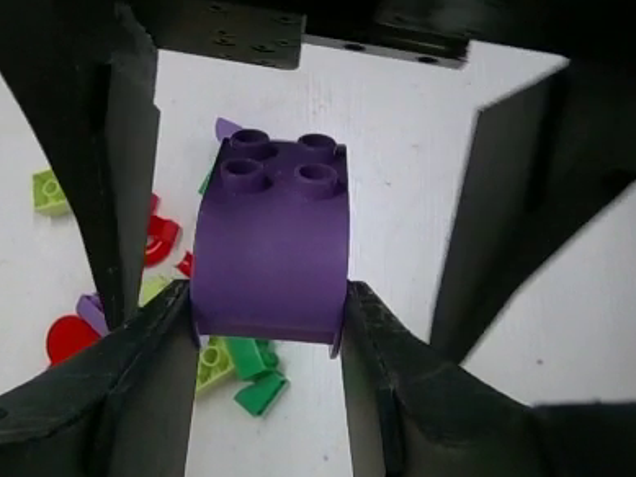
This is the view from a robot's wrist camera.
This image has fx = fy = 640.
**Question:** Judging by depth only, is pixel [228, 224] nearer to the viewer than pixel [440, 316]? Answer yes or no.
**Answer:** yes

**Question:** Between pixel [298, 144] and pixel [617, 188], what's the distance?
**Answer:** 7.1 centimetres

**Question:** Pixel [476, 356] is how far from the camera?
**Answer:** 42.4 centimetres

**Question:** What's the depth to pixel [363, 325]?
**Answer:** 11.1 centimetres

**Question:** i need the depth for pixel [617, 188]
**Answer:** 12.6 centimetres

